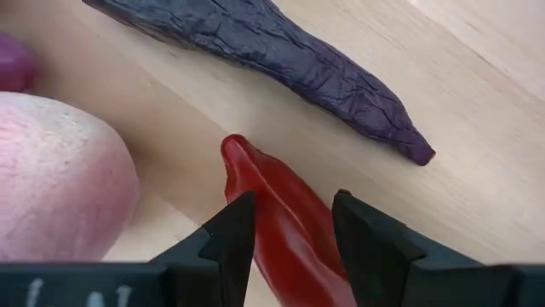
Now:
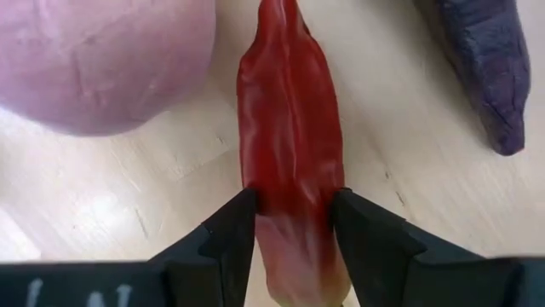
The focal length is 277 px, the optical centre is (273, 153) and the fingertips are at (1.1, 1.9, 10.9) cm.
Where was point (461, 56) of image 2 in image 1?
[330, 110]
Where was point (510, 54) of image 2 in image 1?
[365, 93]
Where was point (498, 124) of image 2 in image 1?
[395, 145]
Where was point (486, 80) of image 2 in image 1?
[358, 119]
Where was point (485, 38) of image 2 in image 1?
[336, 92]
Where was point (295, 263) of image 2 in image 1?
out of view
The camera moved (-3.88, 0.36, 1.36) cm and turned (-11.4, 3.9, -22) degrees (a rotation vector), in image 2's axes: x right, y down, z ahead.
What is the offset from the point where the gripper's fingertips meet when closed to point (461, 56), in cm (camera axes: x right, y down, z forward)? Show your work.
In image 1: (330, 110)
Lens distortion: small
Corrected for the turn = (330, 110) rotated by (11.4, -3.9, 22) degrees = (336, 76)
Disparity in x = 336 − 461 = -125 px
Pixels from centre = 336 − 273 = 63 px
Depth = (focal length × move right − pixels from centre × move ahead) / disparity = (277 × (-3.88) − 63 × 1.36) / (-125) = (-1074.76 − 85.68) / (-125) = -1160.44 / (-125) = 9.3 cm
Right of the camera = (x − centre x) × depth / focal length = (461 − 273) × 9.3 / 277 = 6.3 cm
Down from the camera = (y − centre y) × depth / focal length = (56 − 153) × 9.3 / 277 = -3.3 cm
From the fingertips = (right, down, depth) − fingertips = (6.3, -3.3, 9.3) − (1.1, 1.9, 10.9) = (5.2, -5.2, -1.6) cm
Between the fingers? no
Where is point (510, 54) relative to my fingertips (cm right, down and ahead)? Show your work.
In image 1: (365, 93)
Lens distortion: small
Corrected for the turn = (365, 93) rotated by (11.4, -3.9, 22) degrees = (376, 73)
Disparity in x = 376 − 510 = -134 px
Pixels from centre = 376 − 273 = 103 px
Depth = (focal length × move right − pixels from centre × move ahead) / disparity = (277 × (-3.88) − 103 × 1.36) / (-134) = (-1074.76 − 140.08) / (-134) = -1214.84 / (-134) = 9.1 cm
Right of the camera = (x − centre x) × depth / focal length = (510 − 273) × 9.1 / 277 = 7.8 cm
Down from the camera = (y − centre y) × depth / focal length = (54 − 153) × 9.1 / 277 = -3.3 cm
From the fingertips = (right, down, depth) − fingertips = (7.8, -3.3, 9.1) − (1.1, 1.9, 10.9) = (6.7, -5.2, -1.8) cm
Between the fingers? no
